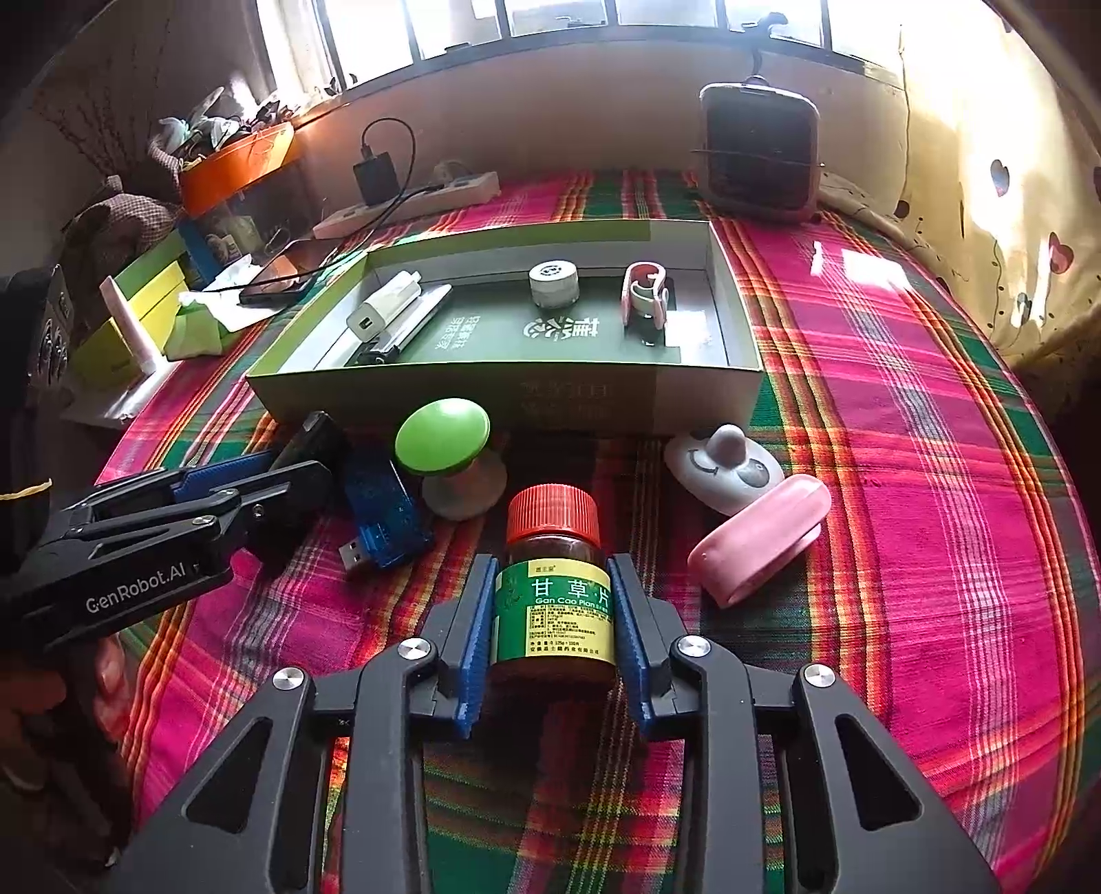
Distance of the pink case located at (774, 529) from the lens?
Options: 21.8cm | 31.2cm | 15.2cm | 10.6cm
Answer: 10.6cm
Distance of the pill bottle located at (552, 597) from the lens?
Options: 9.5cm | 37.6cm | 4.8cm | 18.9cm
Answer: 9.5cm
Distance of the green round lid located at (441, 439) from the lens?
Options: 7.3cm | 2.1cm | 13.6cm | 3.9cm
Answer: 13.6cm
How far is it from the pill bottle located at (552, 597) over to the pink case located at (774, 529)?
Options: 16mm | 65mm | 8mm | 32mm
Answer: 65mm
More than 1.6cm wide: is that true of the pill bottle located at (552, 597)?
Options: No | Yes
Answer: Yes
